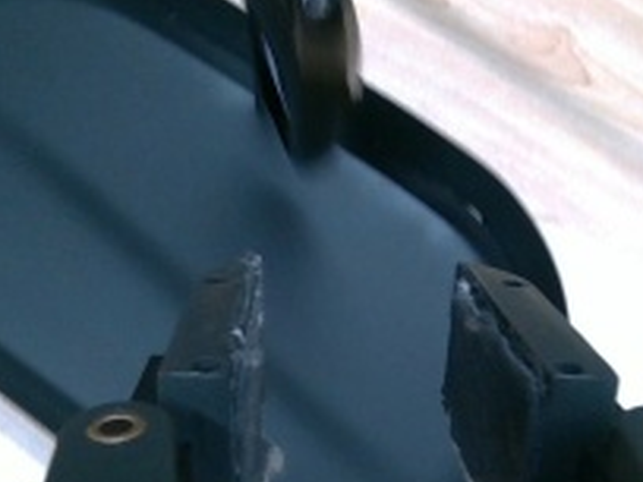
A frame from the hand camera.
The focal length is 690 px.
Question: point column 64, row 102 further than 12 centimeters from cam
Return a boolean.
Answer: true

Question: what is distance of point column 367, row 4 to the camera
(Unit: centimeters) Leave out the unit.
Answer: 30

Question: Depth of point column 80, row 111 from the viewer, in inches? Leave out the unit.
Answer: 10

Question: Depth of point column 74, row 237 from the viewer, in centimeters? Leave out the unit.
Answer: 25

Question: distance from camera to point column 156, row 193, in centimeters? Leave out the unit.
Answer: 26

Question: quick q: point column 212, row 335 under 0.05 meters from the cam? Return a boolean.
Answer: false

